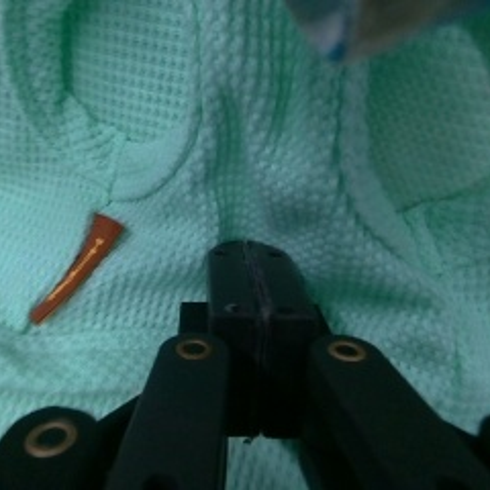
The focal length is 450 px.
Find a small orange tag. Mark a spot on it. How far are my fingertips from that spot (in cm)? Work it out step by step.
Where the fingertips would meet: pixel (234, 270), depth ≈ 11.2 cm
Small orange tag: pixel (74, 268), depth ≈ 9.7 cm
Ahead = object depth - fingertip depth = 9.7 - 11.2 = -1.5 cm
Right of the fingertips ≈ -3.6 cm
Down from the fingertips ≈ -0.1 cm
Total distance = √(ahead² + right² + down²) = √((-1.5)² + (-3.6)² + (-0.1)²) = 3.9 cm
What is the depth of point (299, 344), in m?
0.070
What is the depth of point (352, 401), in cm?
5.5
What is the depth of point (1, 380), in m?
0.089
